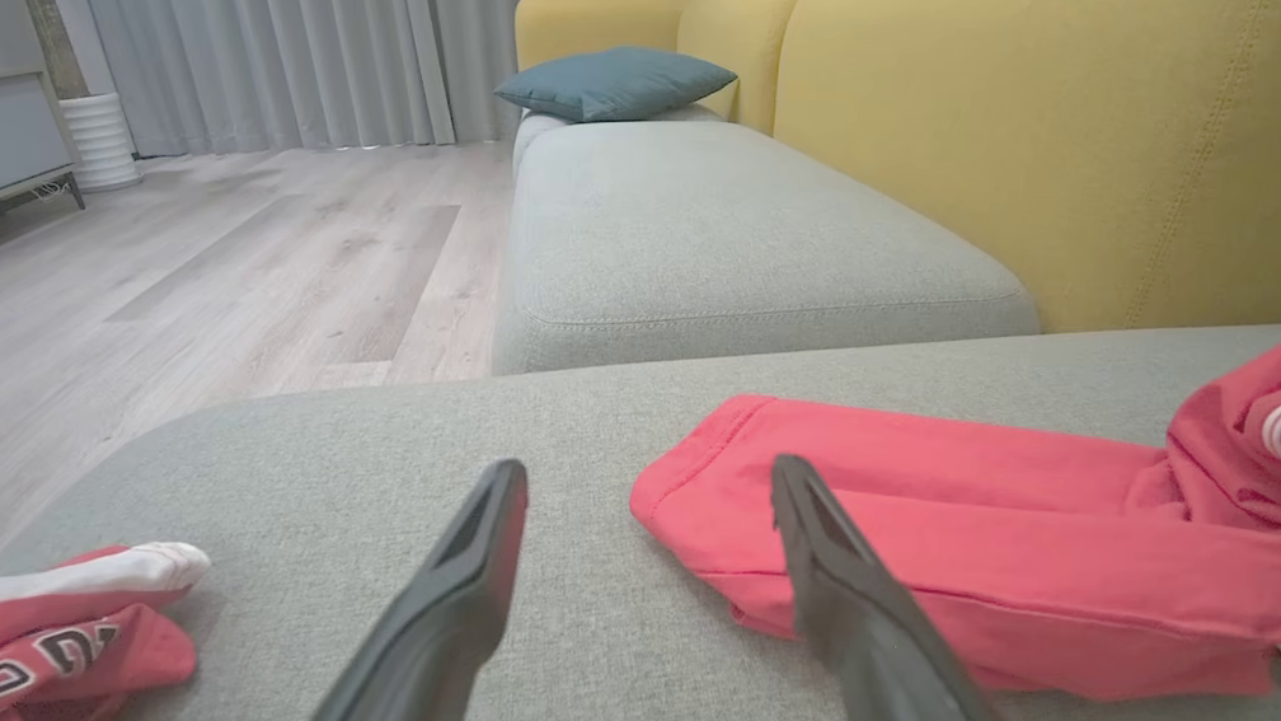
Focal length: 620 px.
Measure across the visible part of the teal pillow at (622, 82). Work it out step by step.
Physical size ≈ 64.6 cm
Endpoints: (498, 88), (734, 78)
Size in the image = √((734 - 498)² + (88 - 78)²) = 236 px
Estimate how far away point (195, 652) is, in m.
0.218
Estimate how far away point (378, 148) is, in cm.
331.7
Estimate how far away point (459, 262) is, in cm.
172.4
